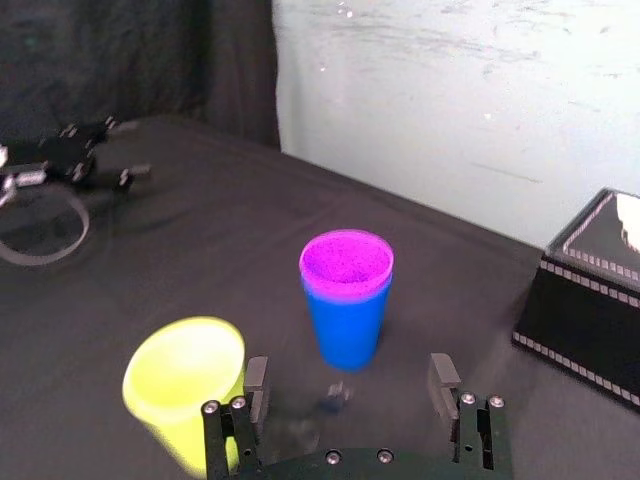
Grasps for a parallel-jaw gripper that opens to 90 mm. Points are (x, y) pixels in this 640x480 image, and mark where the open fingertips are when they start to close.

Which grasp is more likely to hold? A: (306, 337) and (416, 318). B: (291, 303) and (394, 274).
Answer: B

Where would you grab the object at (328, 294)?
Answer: [[287, 289], [405, 289]]

